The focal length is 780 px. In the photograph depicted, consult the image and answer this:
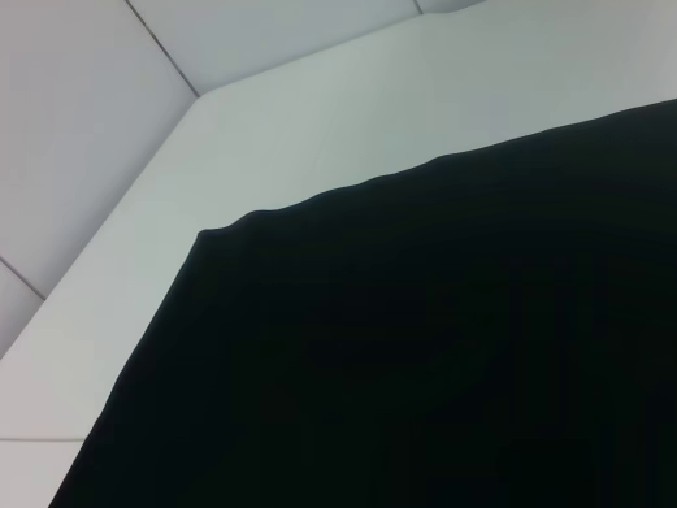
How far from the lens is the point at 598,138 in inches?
22.81

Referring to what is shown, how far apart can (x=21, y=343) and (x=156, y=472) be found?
374 mm

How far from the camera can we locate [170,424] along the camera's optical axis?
0.61 metres

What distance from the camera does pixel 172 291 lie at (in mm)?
767

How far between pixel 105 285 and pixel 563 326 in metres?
0.56

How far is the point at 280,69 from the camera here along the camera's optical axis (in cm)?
106.5

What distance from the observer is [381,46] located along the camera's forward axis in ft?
3.07

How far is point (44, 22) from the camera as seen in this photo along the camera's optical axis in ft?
3.21

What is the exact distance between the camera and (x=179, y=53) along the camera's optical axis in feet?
3.67

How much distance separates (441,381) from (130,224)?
578mm

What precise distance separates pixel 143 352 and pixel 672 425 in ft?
1.54

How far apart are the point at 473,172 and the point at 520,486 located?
0.962ft

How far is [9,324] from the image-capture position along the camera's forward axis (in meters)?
0.92

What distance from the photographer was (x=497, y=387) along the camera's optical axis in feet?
1.52

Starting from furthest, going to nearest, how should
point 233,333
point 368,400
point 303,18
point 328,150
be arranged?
point 303,18, point 328,150, point 233,333, point 368,400

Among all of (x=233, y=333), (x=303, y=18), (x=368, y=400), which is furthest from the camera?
(x=303, y=18)

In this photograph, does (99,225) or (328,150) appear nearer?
(328,150)

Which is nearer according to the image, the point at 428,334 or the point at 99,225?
the point at 428,334

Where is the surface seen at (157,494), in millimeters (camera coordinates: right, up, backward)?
(-127, -169, -563)

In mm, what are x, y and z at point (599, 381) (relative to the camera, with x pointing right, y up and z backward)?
(142, -69, -429)

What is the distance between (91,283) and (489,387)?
0.57 metres

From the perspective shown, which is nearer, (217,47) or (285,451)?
(285,451)

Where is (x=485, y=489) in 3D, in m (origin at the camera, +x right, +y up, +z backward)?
(0.078, -0.124, -0.420)
